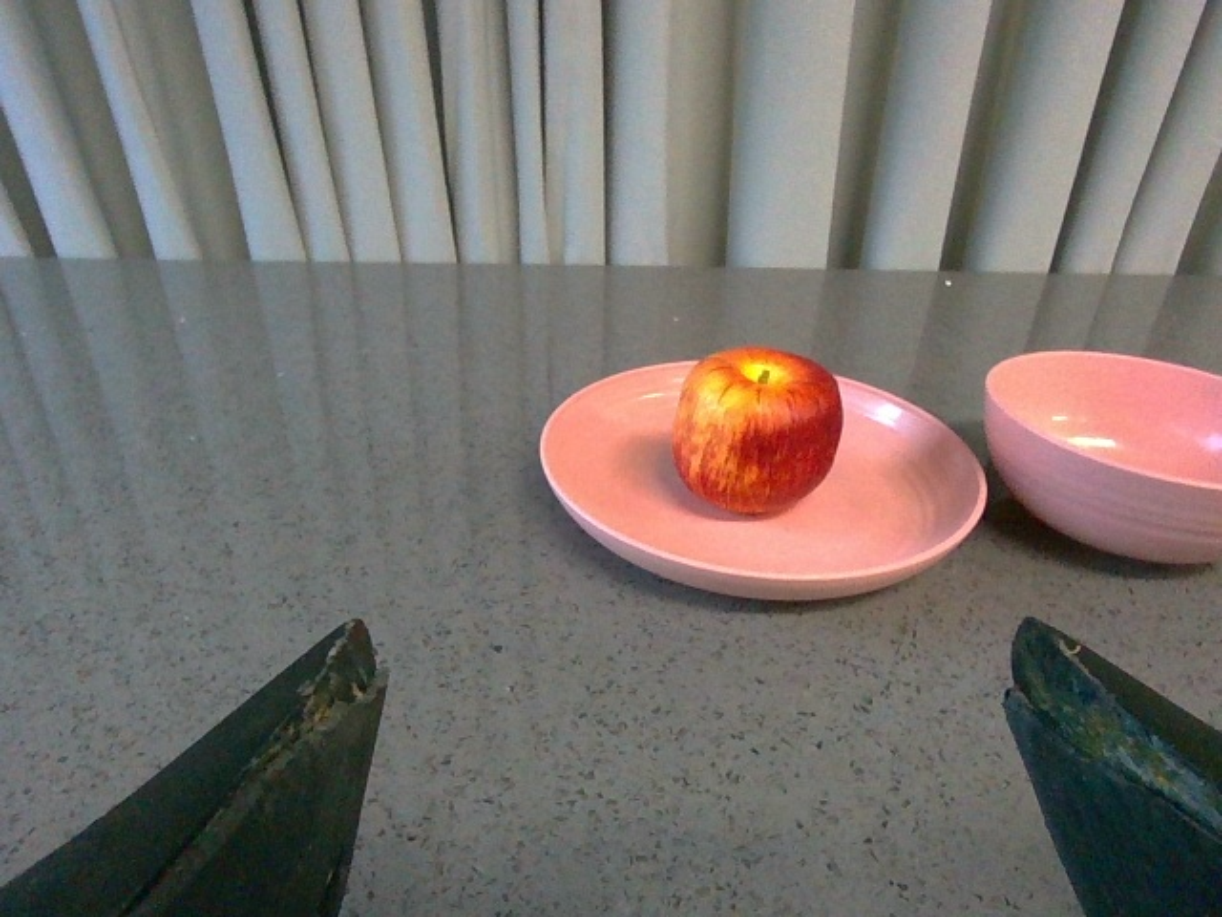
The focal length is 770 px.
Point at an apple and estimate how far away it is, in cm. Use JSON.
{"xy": [757, 426], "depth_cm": 29.5}
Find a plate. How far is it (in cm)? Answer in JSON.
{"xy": [883, 518], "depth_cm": 33.2}
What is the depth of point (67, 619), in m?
0.275
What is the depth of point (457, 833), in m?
0.201
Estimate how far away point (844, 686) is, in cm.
25.0
